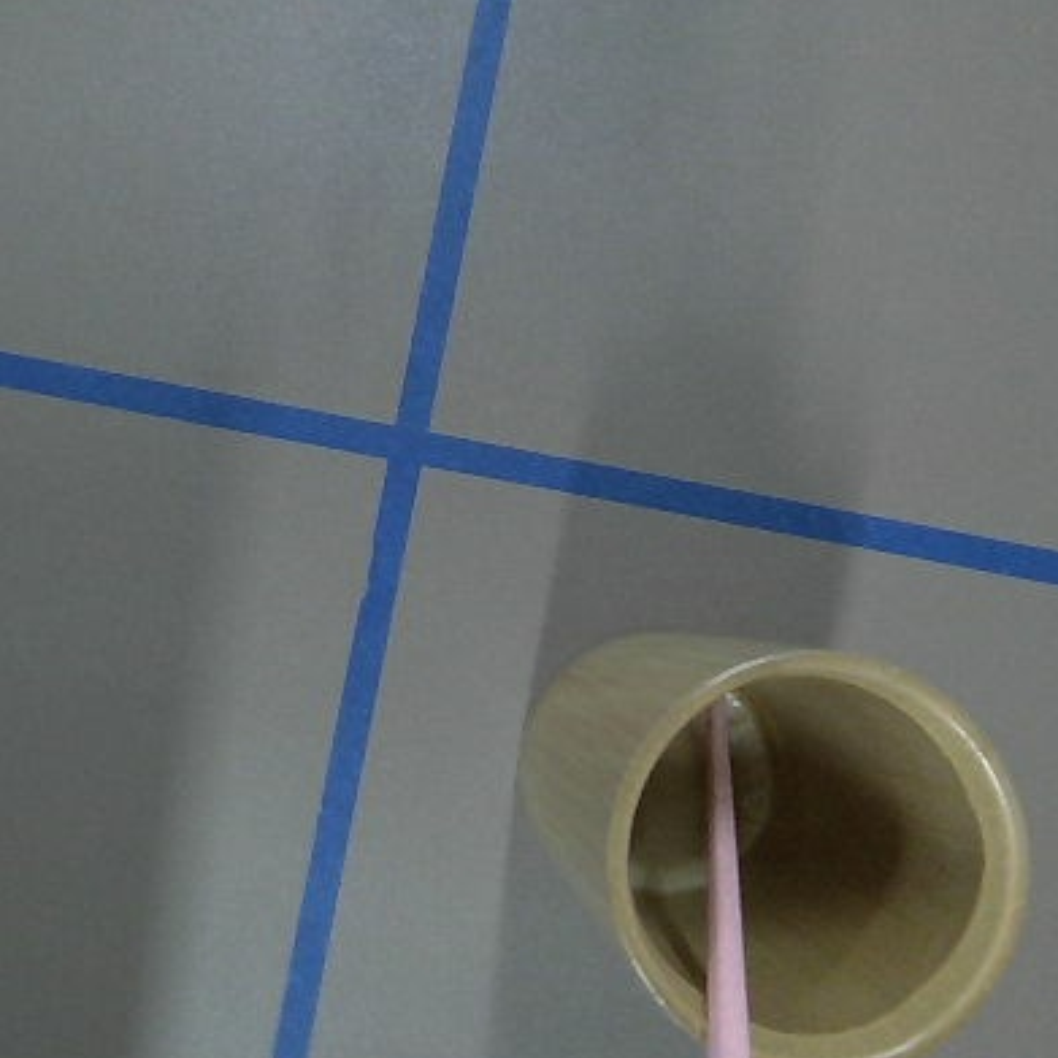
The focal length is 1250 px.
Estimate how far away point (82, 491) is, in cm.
36.2
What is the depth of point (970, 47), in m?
0.374
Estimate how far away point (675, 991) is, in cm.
23.9
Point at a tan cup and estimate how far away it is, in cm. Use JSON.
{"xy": [878, 807], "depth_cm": 29.3}
